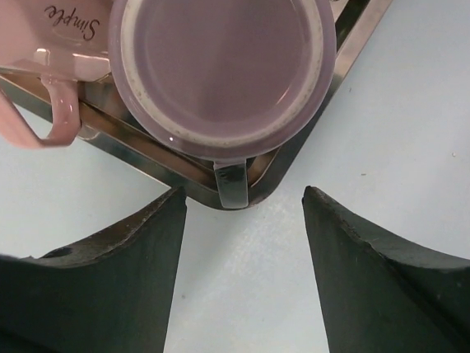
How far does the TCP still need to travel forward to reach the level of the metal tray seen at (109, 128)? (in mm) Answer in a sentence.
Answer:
Along the tool axis, the metal tray seen at (109, 128) sits beyond the tool tip by 56 mm.
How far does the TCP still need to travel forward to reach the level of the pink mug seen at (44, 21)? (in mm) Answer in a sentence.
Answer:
Along the tool axis, the pink mug seen at (44, 21) sits beyond the tool tip by 25 mm.
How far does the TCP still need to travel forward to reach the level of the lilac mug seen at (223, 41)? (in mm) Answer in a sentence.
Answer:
Along the tool axis, the lilac mug seen at (223, 41) sits beyond the tool tip by 22 mm.
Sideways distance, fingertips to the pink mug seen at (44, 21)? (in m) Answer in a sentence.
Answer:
The lateral move that lines the hand up with the pink mug seen at (44, 21) is 0.069 m to the left.
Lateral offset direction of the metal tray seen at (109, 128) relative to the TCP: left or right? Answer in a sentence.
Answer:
With respect to the fingers, the metal tray seen at (109, 128) is located on the left.
